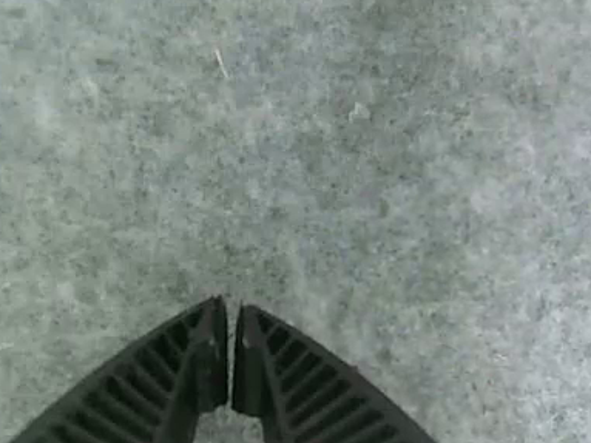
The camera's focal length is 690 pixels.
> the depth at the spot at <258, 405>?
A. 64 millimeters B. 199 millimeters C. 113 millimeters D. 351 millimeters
C.
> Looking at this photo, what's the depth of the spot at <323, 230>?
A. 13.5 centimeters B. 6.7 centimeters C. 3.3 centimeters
A.
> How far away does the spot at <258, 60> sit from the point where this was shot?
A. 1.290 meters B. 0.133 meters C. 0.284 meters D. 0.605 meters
B.
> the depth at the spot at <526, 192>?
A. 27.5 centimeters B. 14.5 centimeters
B.
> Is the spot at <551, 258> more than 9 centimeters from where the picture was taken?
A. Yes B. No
A.
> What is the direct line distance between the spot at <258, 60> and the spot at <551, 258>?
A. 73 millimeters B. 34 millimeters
A.
